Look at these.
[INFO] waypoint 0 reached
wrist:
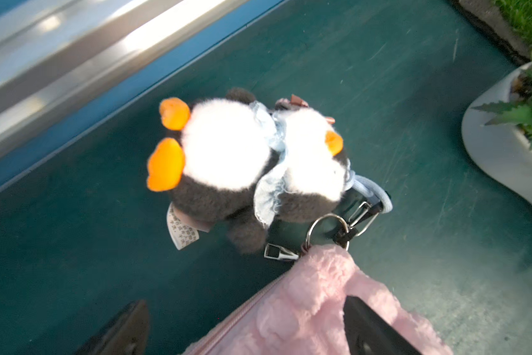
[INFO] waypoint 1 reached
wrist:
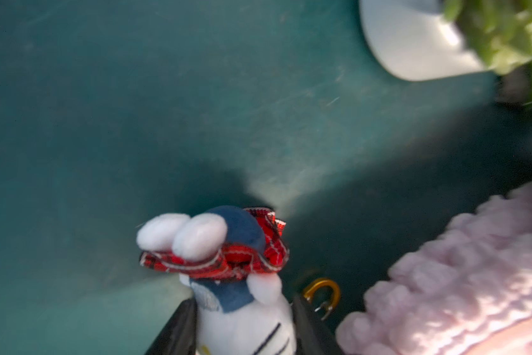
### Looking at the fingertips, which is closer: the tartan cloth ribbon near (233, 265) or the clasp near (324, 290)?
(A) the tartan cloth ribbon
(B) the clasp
(A) the tartan cloth ribbon

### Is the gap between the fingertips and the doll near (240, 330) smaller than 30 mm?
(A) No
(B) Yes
(B) Yes

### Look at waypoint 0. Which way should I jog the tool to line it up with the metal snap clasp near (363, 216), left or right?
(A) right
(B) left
(A) right

